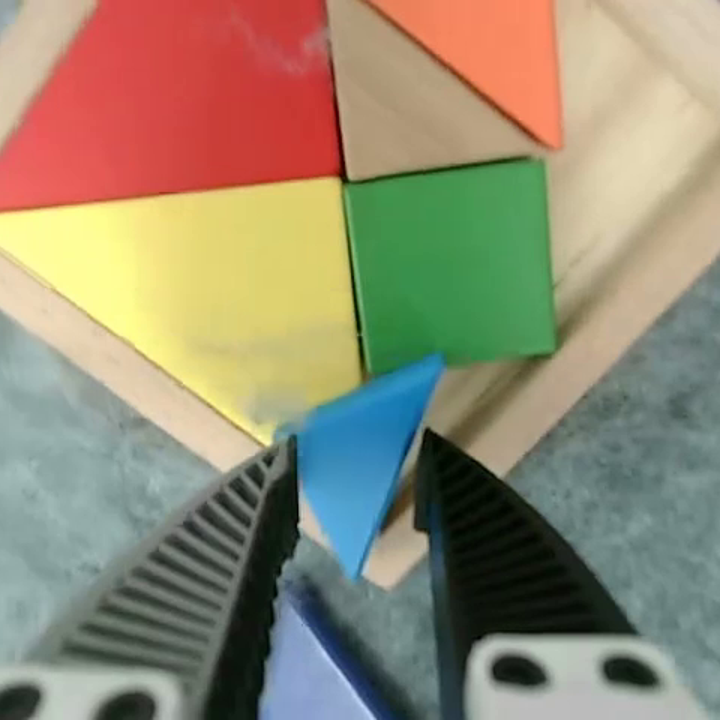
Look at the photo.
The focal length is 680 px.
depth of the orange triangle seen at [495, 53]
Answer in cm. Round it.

about 11cm

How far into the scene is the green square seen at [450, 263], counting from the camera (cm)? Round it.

about 12cm

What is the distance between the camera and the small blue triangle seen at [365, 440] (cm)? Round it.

about 12cm

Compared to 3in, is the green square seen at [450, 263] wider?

no

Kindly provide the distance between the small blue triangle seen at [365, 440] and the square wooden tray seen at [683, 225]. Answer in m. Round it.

about 0.07m

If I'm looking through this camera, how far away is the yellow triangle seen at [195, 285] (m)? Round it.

about 0.13m

